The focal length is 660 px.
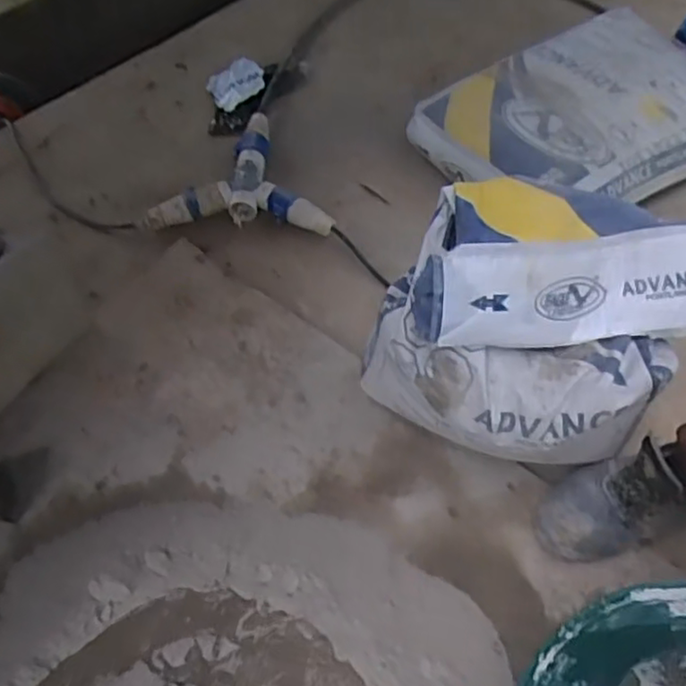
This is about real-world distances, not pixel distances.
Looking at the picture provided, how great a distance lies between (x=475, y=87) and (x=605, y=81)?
0.760 feet

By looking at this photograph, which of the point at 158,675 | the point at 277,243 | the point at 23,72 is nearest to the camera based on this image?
the point at 158,675

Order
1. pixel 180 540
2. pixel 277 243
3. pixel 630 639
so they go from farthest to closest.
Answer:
pixel 277 243 → pixel 180 540 → pixel 630 639

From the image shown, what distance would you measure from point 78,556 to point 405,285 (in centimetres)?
52.9

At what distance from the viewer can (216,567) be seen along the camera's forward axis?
0.78 metres

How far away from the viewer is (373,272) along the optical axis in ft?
3.59

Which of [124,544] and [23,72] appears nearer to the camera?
[124,544]

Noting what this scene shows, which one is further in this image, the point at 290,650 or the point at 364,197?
the point at 364,197

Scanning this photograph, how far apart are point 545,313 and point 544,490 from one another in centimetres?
29.1

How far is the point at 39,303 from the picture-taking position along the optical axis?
2.903ft

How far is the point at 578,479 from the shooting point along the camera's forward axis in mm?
858

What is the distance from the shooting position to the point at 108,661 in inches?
29.62

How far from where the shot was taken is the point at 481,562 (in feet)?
2.76

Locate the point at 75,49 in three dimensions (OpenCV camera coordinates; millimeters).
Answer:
(-698, -765, 1716)

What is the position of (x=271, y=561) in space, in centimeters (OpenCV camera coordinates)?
(-8.4, 25.8, 77.7)

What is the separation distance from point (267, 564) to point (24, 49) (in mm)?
1490

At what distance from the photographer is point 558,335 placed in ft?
2.39

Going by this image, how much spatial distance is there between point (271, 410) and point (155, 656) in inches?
13.78

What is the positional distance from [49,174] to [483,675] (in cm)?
112.3

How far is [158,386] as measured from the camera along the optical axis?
0.98m

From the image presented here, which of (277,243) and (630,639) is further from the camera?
(277,243)

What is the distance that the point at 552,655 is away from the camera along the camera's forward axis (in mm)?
545

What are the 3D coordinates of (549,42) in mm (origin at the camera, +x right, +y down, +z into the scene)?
(397, -578, 1265)
